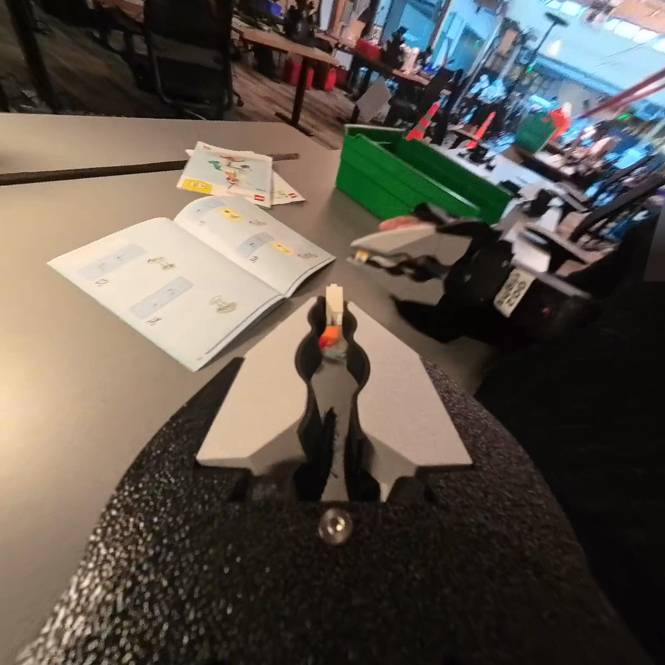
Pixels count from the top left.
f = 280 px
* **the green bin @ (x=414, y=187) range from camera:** 0.46 m.
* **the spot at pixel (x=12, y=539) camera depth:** 0.14 m.
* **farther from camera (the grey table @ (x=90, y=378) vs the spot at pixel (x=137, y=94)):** The spot at pixel (x=137, y=94).
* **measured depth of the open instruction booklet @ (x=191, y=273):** 0.28 m.
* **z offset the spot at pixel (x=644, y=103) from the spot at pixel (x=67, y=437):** 3.65 m.
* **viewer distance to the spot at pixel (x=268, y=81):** 4.37 m.
